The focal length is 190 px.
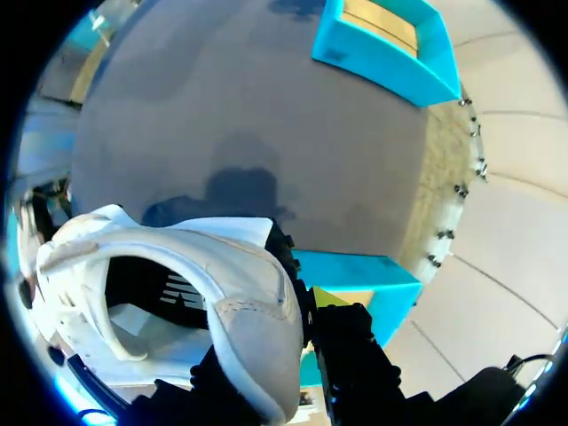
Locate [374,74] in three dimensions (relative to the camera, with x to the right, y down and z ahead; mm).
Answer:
(163, -297, 277)

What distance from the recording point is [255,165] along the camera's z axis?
12.82 inches

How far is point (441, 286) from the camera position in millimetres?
1394

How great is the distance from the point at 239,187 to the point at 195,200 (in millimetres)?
91

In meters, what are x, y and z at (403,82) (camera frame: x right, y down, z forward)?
(0.221, -0.282, 0.262)

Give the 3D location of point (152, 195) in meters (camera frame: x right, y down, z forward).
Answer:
(-0.296, -0.047, 0.298)

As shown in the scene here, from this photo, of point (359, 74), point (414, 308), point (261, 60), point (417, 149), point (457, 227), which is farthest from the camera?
point (414, 308)

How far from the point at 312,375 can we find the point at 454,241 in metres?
1.933

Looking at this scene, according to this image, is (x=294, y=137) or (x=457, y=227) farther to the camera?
(x=457, y=227)

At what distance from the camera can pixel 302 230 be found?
377mm

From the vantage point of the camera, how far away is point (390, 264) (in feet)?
1.280

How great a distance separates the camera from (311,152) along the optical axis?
0.337m

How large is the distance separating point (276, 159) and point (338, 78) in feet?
0.726

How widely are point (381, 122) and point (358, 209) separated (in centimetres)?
20.4

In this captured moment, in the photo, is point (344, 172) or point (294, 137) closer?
point (294, 137)

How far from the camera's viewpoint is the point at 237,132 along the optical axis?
0.302 metres

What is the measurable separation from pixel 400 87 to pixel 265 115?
0.990ft

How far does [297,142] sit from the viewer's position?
1.075 ft

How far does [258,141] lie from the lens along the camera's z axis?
31.4 centimetres

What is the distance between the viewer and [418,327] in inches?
55.56

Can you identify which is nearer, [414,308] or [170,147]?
[170,147]

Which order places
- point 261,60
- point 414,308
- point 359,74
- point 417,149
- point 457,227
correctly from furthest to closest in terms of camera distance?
1. point 414,308
2. point 457,227
3. point 417,149
4. point 359,74
5. point 261,60

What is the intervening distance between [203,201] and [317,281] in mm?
250
